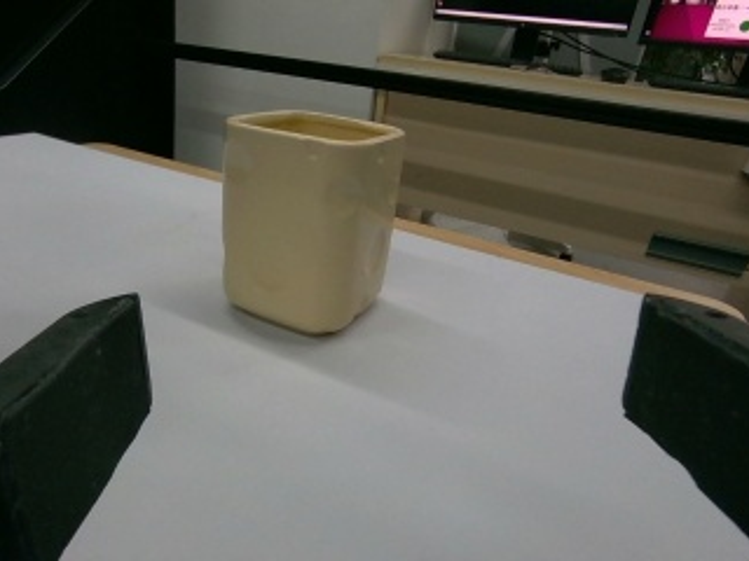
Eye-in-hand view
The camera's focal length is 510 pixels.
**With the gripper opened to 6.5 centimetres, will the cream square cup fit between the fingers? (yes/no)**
no

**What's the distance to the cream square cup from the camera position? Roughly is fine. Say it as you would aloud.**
twenty-five centimetres

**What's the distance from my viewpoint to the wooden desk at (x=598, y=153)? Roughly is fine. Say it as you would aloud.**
one hundred twenty-nine centimetres

